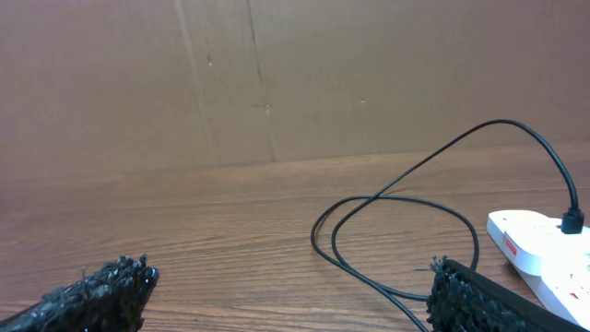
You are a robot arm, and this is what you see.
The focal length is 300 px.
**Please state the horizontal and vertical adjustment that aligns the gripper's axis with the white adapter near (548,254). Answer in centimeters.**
Right 22.2 cm, down 10.7 cm.

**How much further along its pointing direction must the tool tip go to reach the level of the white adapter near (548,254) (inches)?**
5.2 in.

